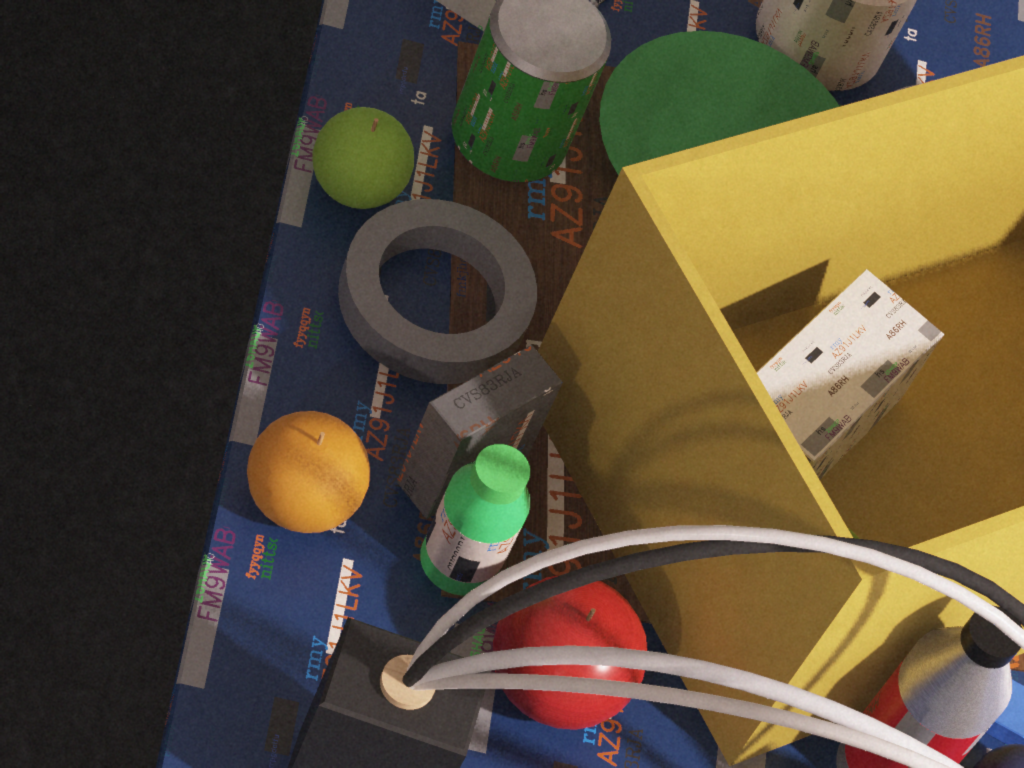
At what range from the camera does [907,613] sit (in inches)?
61.51

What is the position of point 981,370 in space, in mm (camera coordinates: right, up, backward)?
(289, 8, -1841)

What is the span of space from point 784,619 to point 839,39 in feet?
1.574

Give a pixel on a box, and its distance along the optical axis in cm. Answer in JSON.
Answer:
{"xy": [478, 423], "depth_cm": 162.8}

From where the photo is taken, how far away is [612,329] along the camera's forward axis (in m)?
1.637

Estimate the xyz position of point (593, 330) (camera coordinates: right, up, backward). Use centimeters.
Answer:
(4.5, 3.0, -165.7)

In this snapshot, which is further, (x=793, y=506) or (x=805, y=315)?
(x=805, y=315)

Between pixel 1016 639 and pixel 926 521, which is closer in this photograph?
pixel 1016 639

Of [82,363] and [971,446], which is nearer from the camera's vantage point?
[971,446]

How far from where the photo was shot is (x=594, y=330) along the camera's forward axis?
1.656 m

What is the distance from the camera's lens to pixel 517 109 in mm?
1772

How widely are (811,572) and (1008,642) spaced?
0.369 ft

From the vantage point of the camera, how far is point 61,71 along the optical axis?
9.459 feet

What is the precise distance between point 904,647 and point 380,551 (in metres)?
0.296

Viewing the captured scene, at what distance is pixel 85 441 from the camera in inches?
105.26

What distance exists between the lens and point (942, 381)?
1.830m

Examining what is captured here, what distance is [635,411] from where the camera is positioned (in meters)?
1.639

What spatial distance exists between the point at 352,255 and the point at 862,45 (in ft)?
1.228
